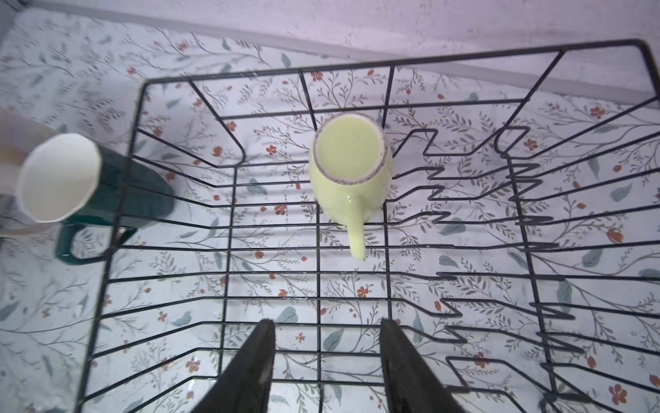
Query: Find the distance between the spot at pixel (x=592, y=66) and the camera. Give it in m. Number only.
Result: 0.309
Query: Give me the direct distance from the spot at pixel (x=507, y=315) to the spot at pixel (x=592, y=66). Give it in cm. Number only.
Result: 33.2
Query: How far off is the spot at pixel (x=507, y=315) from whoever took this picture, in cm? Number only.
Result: 25.4
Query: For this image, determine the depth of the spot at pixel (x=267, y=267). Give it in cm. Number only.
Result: 29.1
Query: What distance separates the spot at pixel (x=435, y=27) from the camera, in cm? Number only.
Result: 32.2
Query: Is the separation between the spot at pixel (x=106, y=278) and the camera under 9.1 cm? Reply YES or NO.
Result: NO
